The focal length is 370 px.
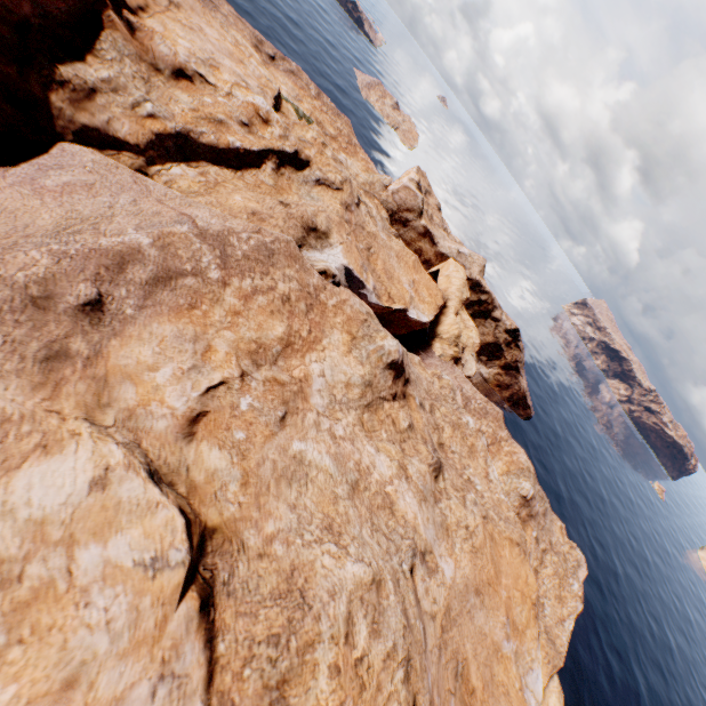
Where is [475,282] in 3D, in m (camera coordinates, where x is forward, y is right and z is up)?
(63.41, 21.47, 12.33)

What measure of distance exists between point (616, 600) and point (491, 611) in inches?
2490

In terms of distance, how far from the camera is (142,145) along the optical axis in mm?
24216

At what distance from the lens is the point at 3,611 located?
31.2 ft

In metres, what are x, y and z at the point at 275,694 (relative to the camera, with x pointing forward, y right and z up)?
(12.50, -2.59, -11.50)

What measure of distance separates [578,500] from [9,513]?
8959 centimetres

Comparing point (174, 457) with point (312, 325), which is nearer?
point (174, 457)

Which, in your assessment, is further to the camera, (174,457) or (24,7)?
(24,7)

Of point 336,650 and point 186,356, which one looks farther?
point 186,356

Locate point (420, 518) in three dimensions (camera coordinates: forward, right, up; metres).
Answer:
(22.66, 4.22, -10.17)

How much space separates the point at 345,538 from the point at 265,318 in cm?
1271

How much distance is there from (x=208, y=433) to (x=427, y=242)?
51696 mm

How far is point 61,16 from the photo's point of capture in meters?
21.7

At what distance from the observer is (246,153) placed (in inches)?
1205

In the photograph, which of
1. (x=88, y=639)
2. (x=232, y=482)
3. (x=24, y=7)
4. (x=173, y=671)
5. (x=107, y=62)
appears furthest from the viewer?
(x=107, y=62)

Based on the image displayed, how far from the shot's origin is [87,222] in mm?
17203

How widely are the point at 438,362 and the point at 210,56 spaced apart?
39834mm

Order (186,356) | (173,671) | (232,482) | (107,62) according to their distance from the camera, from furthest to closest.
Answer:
(107,62) → (186,356) → (232,482) → (173,671)

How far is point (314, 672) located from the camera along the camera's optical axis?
13168mm

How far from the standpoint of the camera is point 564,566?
42.4 meters

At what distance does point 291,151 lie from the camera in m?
35.0

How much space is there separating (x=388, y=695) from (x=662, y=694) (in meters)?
80.0

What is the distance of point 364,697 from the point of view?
554 inches
